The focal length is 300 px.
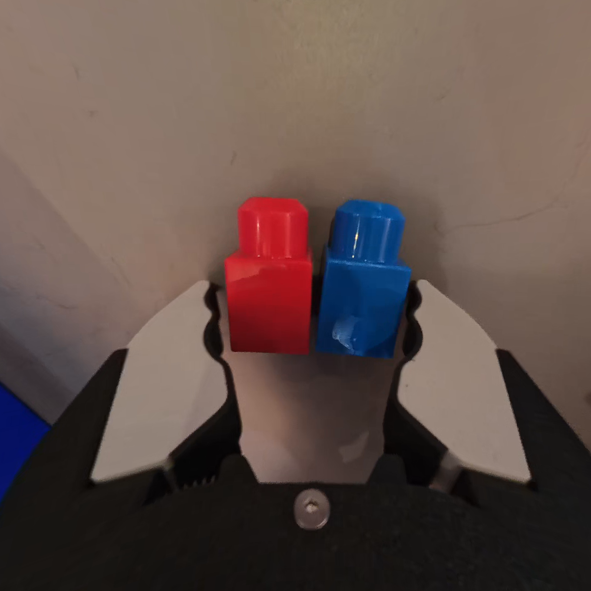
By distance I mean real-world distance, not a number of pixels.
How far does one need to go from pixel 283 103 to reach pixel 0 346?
18.2 centimetres

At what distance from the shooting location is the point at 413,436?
0.211 ft

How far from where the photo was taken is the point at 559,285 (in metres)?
0.132

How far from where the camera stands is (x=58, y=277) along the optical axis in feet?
0.487

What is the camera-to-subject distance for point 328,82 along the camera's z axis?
114mm

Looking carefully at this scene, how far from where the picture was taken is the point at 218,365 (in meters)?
0.082

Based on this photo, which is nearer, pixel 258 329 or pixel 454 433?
pixel 454 433

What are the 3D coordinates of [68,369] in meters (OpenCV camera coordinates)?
(-0.118, 0.040, 0.166)

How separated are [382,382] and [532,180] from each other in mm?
115

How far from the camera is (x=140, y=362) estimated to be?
85 mm

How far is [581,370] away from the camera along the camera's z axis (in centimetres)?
14.6

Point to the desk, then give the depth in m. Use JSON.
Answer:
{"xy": [114, 119], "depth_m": 0.124}

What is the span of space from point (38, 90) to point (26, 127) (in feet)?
0.050

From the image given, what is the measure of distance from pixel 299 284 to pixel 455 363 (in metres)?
0.057

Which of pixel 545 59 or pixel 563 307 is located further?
pixel 563 307

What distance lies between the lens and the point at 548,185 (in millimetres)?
119

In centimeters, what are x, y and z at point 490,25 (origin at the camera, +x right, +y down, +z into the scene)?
(7.0, -9.5, 10.3)

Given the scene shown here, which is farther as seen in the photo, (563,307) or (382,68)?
(563,307)
